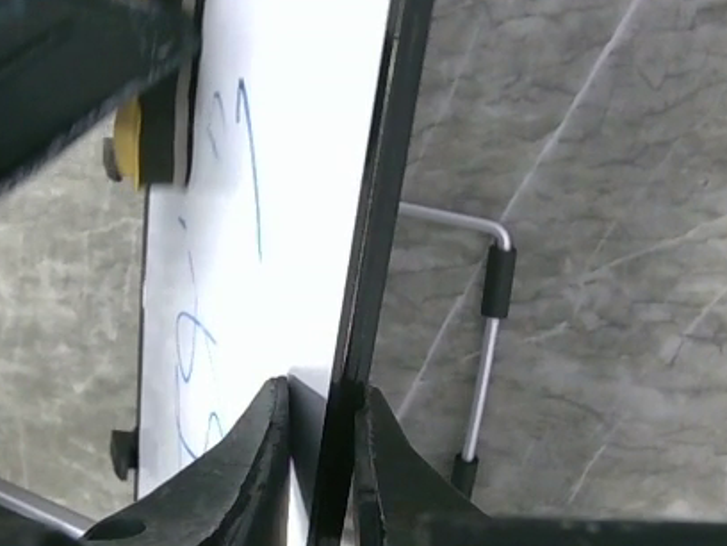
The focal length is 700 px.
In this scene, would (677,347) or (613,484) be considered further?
(613,484)

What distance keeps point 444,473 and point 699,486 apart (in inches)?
3.95

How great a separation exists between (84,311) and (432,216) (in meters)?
0.210

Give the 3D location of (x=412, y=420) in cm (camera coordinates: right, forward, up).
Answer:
(2.1, 30.0, -6.4)

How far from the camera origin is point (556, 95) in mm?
240

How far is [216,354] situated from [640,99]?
0.512 ft

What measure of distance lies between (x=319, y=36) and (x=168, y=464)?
0.608 ft

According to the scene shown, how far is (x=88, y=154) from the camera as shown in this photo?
0.342 meters

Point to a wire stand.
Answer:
(489, 336)

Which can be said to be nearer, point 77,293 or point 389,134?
point 389,134

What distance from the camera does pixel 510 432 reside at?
0.281 meters

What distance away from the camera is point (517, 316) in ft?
0.876

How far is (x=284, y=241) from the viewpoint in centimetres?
14.9

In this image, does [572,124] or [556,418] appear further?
[556,418]

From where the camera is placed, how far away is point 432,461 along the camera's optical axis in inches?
11.87

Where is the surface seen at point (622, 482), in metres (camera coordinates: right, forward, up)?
(0.100, 0.266, -0.081)

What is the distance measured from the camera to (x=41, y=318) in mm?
392

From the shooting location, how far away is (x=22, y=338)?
0.406 meters
